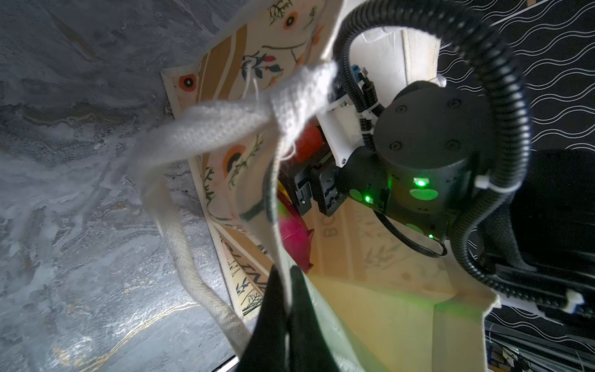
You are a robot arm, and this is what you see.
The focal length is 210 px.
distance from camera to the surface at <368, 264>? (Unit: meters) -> approximately 0.228 meters
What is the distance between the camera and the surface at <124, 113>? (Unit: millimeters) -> approximately 264 millimeters
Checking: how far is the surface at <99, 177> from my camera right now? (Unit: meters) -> approximately 0.240 meters
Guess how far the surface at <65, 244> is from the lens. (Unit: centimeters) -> approximately 21.6 centimeters
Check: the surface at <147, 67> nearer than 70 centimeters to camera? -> yep
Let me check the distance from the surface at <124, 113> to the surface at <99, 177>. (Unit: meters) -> approximately 0.080 meters
